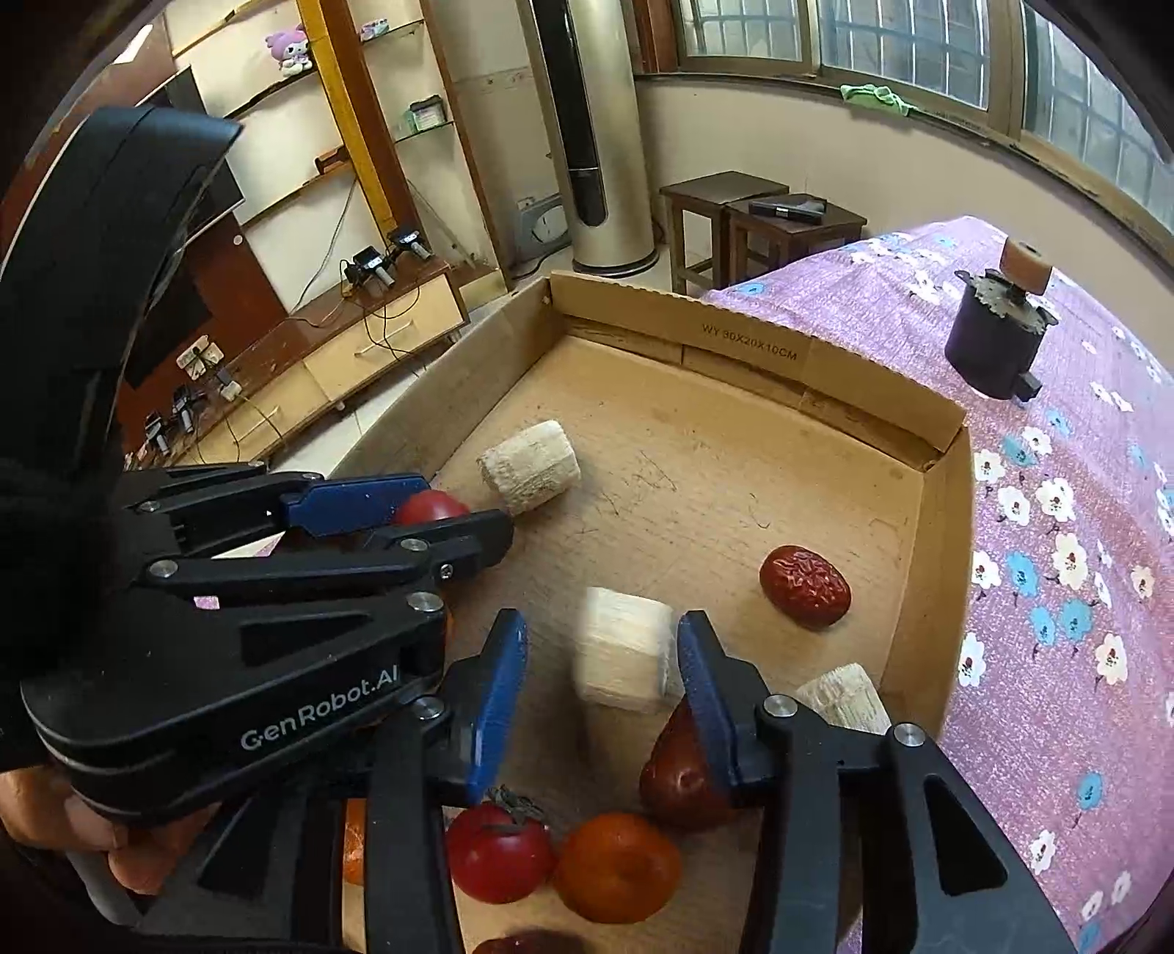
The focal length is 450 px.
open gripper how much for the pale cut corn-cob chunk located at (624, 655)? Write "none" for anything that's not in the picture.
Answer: roughly 0.025m
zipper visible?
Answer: no
